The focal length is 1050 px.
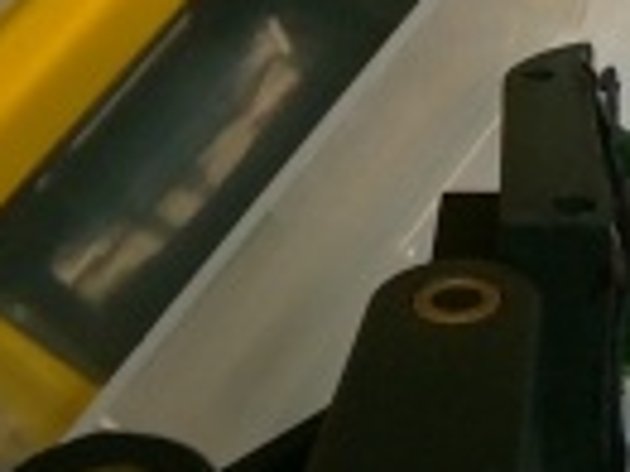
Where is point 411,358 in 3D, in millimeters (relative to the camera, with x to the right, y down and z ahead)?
(6, 8, 69)

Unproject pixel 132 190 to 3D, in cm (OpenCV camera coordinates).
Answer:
(-3.5, -1.0, 22.2)

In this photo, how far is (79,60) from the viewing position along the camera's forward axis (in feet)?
0.365

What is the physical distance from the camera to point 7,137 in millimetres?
110

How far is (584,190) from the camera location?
8.2 cm

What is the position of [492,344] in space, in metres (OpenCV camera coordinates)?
(0.012, 0.007, 0.069)

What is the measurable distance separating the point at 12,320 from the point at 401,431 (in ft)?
0.534

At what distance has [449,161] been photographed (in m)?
0.215

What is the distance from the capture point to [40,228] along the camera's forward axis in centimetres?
22.1

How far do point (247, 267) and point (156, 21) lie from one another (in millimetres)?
29

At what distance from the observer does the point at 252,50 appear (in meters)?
0.224

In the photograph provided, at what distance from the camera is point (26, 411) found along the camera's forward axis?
0.667ft

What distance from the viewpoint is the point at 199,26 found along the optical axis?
227 mm

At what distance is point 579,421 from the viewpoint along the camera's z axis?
81 millimetres
